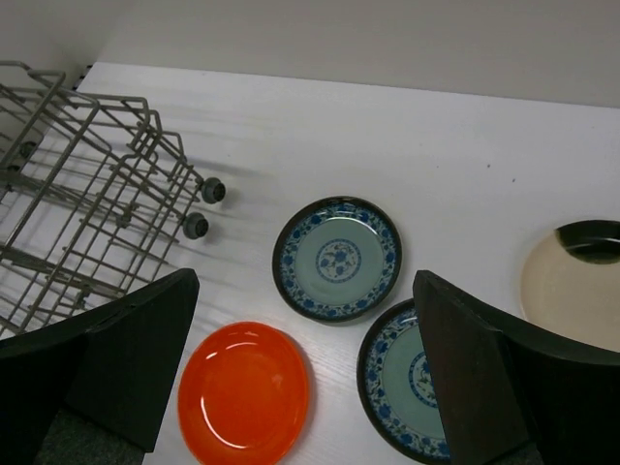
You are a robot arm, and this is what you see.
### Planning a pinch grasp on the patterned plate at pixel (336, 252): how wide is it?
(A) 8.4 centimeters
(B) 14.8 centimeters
B

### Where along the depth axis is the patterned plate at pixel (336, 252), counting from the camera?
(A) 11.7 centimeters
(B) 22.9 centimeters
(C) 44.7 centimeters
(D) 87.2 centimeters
C

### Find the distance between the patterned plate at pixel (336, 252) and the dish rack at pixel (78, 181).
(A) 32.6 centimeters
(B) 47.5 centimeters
B

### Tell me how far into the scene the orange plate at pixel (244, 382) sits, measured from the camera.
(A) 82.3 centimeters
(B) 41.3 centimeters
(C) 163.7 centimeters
B

